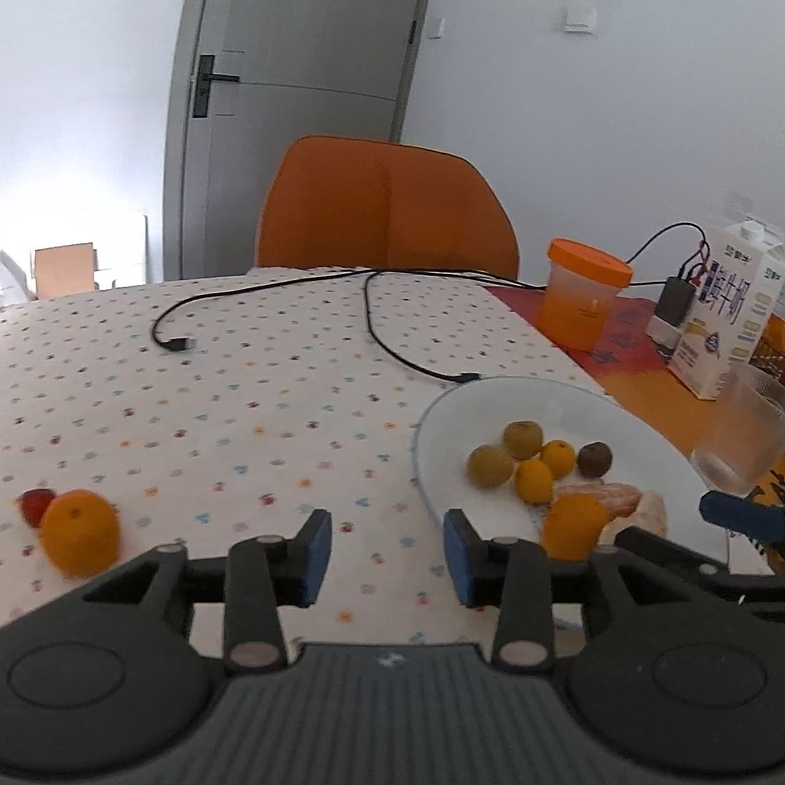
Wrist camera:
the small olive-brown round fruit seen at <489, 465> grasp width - 2.9 centimetres
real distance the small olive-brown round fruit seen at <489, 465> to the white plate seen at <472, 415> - 4.1 centimetres
